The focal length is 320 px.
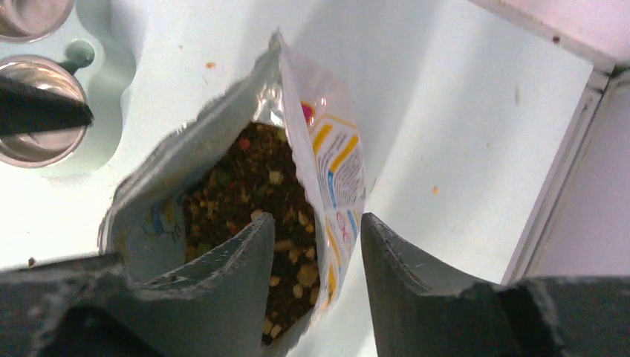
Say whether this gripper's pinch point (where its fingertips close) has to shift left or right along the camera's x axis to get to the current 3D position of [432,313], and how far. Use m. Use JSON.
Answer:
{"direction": "right", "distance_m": 0.019}

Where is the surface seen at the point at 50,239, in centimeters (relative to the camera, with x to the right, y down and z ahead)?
(-37.2, 8.5, 43.9)

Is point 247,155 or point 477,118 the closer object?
point 247,155

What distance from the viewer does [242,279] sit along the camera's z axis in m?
0.09

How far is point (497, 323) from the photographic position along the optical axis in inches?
1.53

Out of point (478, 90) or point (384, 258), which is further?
point (478, 90)

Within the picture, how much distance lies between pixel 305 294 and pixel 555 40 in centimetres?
53.3

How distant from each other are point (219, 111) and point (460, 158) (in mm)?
400

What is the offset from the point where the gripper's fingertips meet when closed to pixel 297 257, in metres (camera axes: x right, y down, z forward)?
(-0.020, 0.063, 0.181)

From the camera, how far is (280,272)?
1.084ft

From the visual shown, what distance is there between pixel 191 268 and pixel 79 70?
43.5cm

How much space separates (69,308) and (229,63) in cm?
46.7

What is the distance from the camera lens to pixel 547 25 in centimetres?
49.1

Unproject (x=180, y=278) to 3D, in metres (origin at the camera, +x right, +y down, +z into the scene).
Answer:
(-0.032, 0.023, 0.075)

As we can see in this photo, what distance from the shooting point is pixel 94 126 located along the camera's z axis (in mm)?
403

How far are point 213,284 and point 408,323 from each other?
0.04 meters

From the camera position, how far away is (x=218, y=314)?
66mm

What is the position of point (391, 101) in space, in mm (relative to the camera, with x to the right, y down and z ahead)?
(108, -114, 471)

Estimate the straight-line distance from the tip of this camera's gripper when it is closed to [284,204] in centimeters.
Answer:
18.4

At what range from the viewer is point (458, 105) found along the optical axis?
0.48m

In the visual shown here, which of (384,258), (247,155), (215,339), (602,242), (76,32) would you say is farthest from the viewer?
(602,242)

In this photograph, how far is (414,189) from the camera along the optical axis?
1.561 ft

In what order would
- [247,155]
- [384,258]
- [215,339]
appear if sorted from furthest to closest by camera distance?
[247,155] > [384,258] > [215,339]

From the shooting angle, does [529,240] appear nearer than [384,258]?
No

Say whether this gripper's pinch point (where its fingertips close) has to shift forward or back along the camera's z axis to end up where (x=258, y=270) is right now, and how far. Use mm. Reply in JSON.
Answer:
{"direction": "back", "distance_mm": 46}

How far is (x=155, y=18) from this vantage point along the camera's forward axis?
0.44 m

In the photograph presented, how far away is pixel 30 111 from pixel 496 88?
0.54 metres
